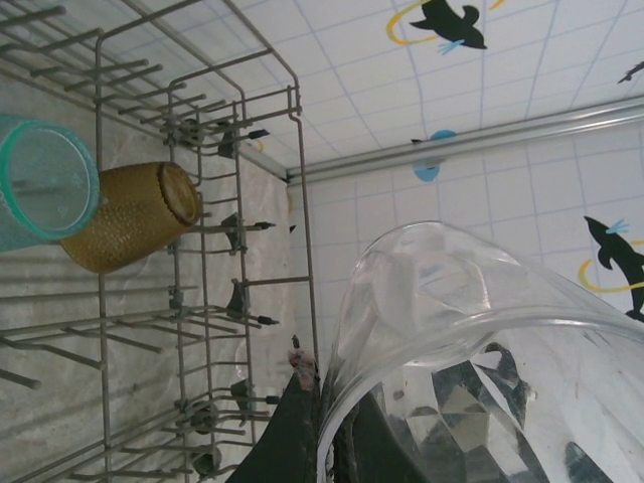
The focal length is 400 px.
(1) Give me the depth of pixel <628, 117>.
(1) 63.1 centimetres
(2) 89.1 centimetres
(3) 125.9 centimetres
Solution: 1
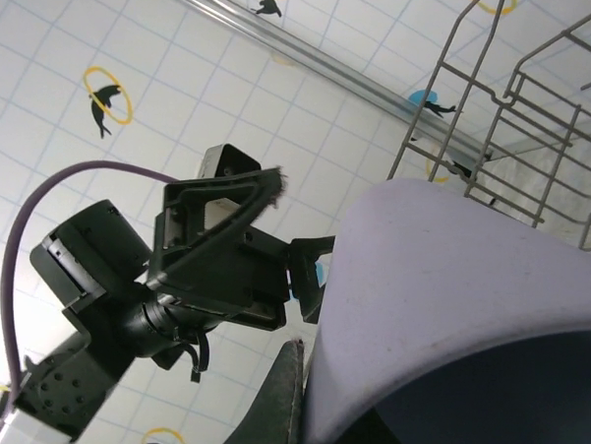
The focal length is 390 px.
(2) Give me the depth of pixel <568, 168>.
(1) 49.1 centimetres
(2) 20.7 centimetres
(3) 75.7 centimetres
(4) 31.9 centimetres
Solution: 1
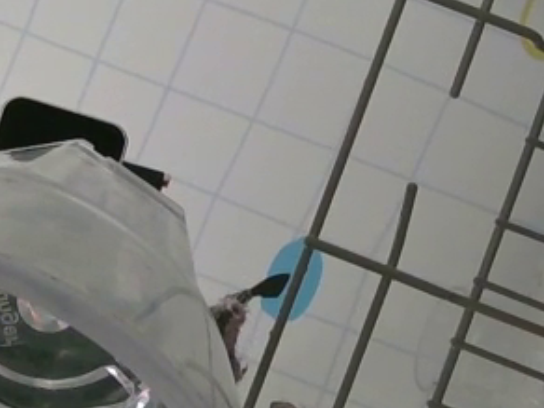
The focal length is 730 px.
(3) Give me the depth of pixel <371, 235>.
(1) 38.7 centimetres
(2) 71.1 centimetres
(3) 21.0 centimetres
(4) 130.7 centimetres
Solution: 2
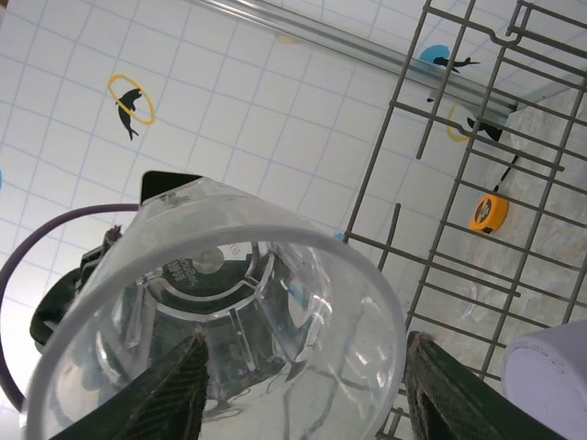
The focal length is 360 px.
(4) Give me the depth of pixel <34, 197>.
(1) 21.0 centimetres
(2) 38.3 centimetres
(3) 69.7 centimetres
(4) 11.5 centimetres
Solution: 3
